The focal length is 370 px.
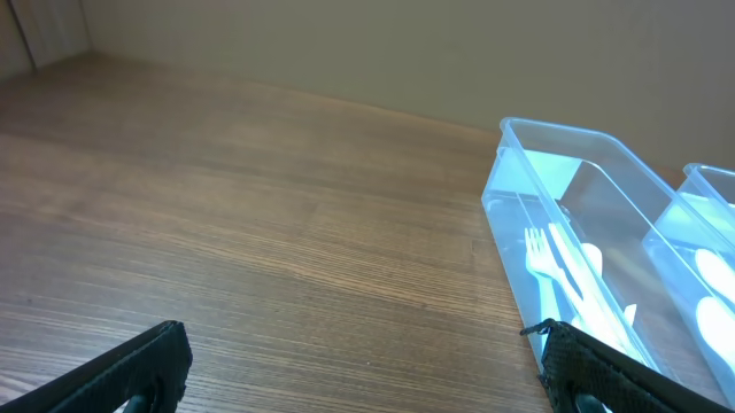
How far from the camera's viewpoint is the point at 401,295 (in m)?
0.315

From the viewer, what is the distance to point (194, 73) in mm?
611

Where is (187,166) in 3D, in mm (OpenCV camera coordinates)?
(-199, -45, 409)

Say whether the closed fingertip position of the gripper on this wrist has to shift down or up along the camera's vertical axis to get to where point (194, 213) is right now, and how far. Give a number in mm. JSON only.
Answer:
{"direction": "up", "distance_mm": 28}

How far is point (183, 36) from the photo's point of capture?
588 mm

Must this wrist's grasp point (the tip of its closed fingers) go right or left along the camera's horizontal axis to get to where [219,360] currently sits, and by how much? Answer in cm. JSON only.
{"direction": "left", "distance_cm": 9.8}

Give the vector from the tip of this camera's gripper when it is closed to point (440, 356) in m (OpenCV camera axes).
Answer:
(0.054, 0.076, 0.180)

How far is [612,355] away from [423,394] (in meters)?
0.204

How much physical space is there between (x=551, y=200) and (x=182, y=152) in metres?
0.390

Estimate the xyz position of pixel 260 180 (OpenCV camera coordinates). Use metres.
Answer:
(-0.119, -0.030, 0.411)

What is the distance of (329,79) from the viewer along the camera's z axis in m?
0.596

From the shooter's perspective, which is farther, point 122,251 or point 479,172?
point 479,172

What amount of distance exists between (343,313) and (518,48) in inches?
17.69

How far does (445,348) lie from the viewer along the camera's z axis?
28.2 centimetres

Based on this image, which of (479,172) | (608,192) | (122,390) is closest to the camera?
(122,390)

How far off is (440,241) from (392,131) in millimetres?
234

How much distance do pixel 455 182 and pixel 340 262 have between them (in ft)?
0.674

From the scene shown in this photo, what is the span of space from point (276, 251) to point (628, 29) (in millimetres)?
531

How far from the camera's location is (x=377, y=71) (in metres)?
0.576

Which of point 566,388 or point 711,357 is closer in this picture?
point 566,388

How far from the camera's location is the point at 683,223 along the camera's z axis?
30.8cm

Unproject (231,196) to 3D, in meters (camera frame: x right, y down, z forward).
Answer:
(-0.140, -0.011, 0.382)

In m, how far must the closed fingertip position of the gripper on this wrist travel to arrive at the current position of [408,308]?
0.219

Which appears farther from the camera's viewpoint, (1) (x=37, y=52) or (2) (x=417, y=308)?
(1) (x=37, y=52)

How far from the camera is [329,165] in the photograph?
1.492 feet

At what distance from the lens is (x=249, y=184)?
40.2 cm

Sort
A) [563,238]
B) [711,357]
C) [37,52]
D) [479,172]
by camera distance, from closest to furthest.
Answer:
[563,238]
[711,357]
[479,172]
[37,52]
